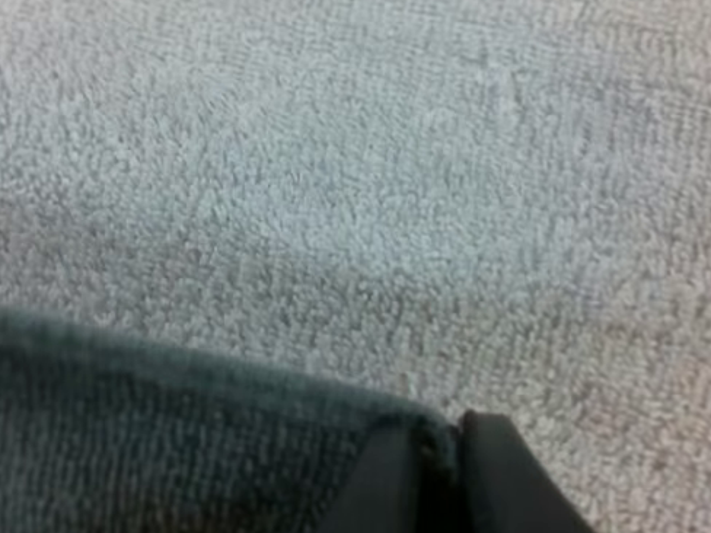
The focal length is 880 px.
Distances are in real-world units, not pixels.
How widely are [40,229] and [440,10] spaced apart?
0.094 m

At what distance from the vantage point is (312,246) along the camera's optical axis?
17.9 centimetres

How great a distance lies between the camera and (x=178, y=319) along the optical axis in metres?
0.182

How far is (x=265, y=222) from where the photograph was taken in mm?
182

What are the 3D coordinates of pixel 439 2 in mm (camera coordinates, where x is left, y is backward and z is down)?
(-17, -182, -54)

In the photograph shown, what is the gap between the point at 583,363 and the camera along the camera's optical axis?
0.168 meters

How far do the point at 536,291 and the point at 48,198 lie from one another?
102 mm

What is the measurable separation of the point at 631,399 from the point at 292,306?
6.8cm

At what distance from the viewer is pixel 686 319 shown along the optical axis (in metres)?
0.166

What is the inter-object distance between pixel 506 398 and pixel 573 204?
0.040m

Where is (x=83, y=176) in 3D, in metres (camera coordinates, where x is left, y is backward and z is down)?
(0.056, -0.189, -0.019)

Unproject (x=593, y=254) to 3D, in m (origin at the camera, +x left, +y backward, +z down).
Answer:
(-0.046, -0.171, -0.002)

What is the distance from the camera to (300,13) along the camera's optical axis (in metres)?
0.187

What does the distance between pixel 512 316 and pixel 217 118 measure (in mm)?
73

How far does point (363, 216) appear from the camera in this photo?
179 mm

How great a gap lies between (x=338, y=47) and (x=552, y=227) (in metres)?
0.057

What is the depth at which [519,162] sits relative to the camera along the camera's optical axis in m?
0.175

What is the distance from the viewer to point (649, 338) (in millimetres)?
167
